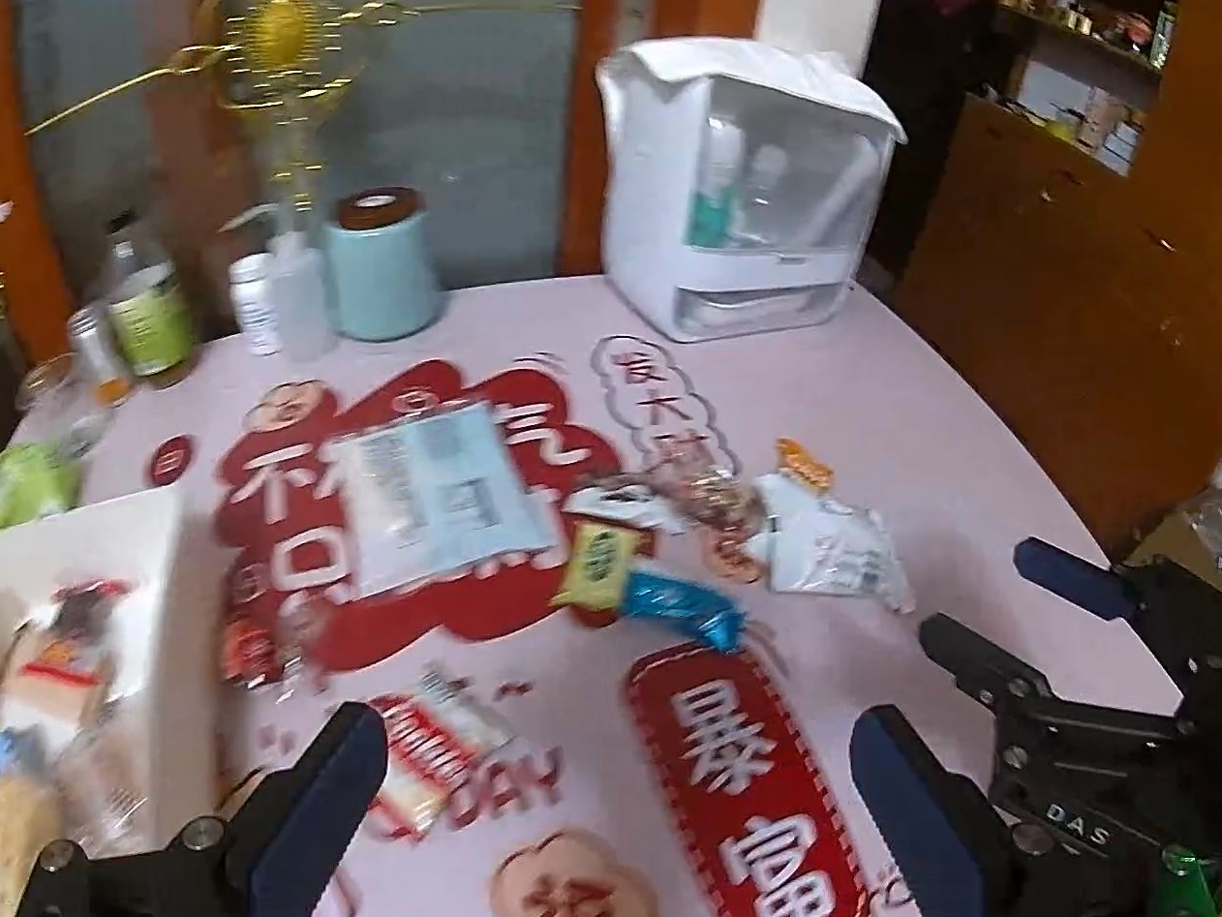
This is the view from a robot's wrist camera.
- Listing the blue wrapper and the teal canister by position from left to right, someone accidentally reversed the order. Which ended up last, the blue wrapper or the teal canister?
- the teal canister
- If this photo were flipped left to right, would the blue wrapper appear to the right or left of the teal canister?
- left
- Reading the photo row by row from the bottom, which of the red-white pack located at x=433, y=753 or the teal canister would you reach first?
- the red-white pack
- Could the robot's hand more easily wrap fully around the teal canister than around the yellow-green pack located at x=602, y=565?
- no
